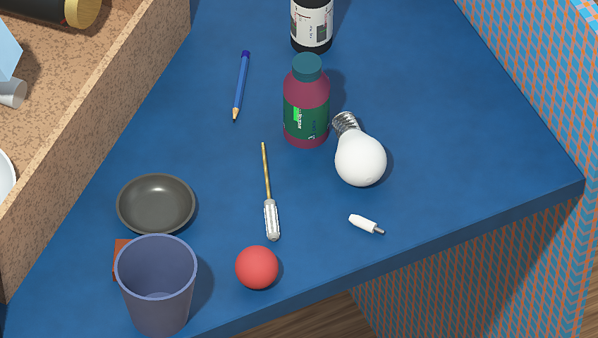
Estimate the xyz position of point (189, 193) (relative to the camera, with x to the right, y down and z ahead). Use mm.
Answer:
(-110, 25, 2117)

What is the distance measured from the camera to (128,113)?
2186 mm

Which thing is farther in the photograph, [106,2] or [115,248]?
[106,2]

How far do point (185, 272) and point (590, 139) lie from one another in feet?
1.422

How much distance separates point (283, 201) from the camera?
6.996 ft

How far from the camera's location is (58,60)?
7.371 feet

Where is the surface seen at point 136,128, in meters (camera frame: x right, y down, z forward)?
(-0.169, -0.042, 2.191)

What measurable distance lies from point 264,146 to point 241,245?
0.410 feet

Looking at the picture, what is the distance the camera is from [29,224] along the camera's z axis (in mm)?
2035

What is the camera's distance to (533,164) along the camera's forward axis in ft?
7.098

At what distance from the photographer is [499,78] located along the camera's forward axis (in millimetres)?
2237

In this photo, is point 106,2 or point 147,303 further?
point 106,2

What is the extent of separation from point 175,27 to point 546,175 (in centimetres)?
42.2

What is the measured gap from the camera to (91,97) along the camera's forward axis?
81.64 inches

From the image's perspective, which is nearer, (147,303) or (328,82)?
(147,303)

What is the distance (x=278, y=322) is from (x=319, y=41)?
87.6cm

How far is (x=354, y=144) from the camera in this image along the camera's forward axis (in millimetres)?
2112
